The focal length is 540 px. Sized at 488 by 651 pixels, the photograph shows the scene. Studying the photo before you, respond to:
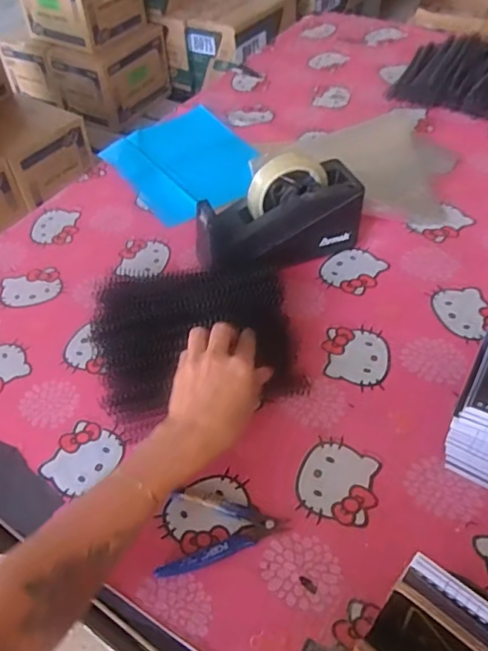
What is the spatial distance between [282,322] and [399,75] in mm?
683

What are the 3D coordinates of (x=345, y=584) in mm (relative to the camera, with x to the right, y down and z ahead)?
(85, 219, 448)

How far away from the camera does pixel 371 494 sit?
50.4 centimetres

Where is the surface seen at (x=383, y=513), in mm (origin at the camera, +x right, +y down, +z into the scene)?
(127, 171, 491)

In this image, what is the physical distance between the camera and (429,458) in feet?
1.739

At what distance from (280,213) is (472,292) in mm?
250

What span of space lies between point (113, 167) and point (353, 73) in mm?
517

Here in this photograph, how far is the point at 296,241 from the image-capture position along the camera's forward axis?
2.287 ft

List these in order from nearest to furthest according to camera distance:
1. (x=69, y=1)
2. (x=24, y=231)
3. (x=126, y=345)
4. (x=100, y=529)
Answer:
(x=100, y=529), (x=126, y=345), (x=24, y=231), (x=69, y=1)

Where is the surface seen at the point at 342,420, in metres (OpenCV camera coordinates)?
(0.101, 0.098, 0.561)

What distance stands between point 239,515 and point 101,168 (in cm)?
65.4

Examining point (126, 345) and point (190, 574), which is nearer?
point (190, 574)

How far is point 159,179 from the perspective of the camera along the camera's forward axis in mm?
886

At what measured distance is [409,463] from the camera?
526mm

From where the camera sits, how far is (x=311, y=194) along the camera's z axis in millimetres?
672

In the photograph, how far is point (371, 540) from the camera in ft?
1.553

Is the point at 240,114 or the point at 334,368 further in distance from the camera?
the point at 240,114

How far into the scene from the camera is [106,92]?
8.448 ft

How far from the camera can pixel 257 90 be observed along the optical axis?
3.574ft

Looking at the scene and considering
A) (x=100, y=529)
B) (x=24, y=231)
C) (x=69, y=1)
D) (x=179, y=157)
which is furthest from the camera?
(x=69, y=1)

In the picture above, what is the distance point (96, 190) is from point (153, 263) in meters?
0.209

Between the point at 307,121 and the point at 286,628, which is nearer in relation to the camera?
the point at 286,628

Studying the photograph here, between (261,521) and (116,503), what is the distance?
13.9cm
